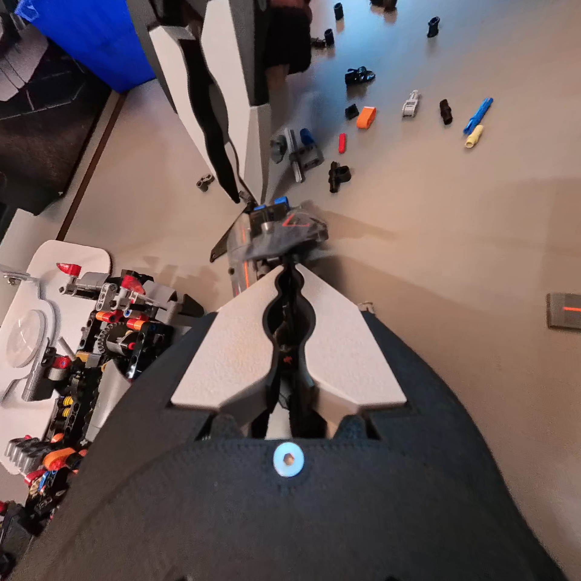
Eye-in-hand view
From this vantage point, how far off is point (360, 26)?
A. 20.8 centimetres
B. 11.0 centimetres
A. 20.8 centimetres
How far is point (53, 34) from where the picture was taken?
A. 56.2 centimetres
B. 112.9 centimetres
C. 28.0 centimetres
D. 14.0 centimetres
C. 28.0 centimetres
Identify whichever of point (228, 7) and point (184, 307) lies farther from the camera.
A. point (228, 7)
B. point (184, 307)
B. point (184, 307)
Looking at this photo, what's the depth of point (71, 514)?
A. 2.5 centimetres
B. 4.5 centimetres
B. 4.5 centimetres
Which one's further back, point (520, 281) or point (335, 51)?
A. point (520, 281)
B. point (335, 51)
B. point (335, 51)
